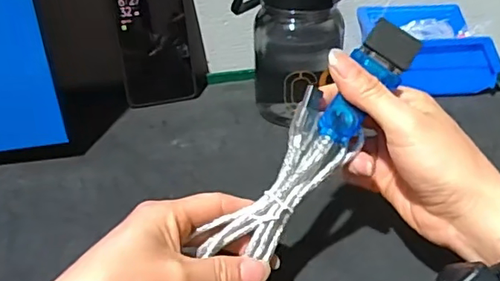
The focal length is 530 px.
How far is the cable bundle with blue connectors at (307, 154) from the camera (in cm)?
32.9
